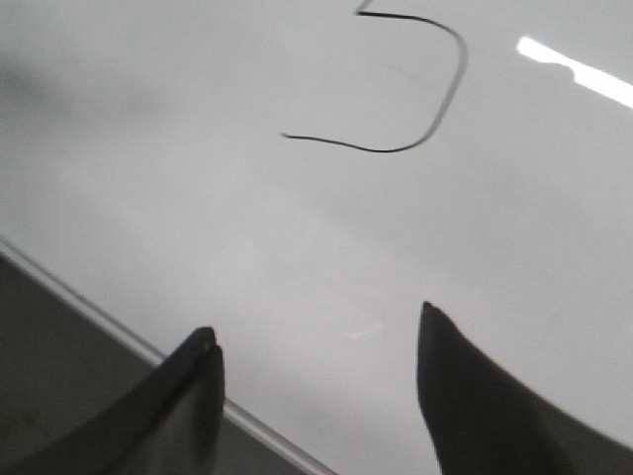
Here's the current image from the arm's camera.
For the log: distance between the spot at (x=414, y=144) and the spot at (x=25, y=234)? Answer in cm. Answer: About 38.4 cm apart.
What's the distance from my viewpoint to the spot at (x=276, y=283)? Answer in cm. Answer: The camera is 37.0 cm from the spot at (x=276, y=283).
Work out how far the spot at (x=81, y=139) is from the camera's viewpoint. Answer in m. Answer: Around 0.414 m.
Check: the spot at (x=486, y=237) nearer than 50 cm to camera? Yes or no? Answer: Yes
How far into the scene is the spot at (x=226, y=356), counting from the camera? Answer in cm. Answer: Its depth is about 41.0 cm.
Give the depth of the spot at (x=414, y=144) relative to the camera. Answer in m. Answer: Somewhere near 0.309 m.
